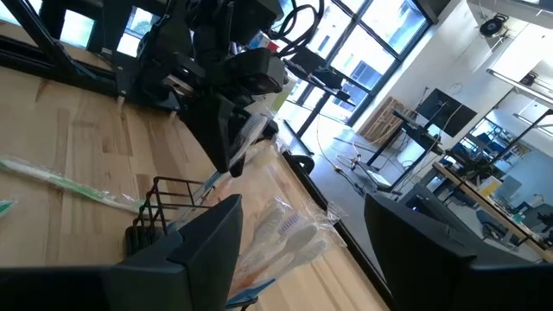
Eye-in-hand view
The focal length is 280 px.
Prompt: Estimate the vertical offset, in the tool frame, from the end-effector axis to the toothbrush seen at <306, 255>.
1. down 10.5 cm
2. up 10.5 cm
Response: 1

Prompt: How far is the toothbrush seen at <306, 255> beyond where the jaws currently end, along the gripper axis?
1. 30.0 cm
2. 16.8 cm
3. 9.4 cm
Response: 3

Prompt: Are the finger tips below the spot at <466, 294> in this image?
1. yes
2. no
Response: 2

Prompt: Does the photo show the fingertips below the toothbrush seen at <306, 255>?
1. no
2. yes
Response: 1

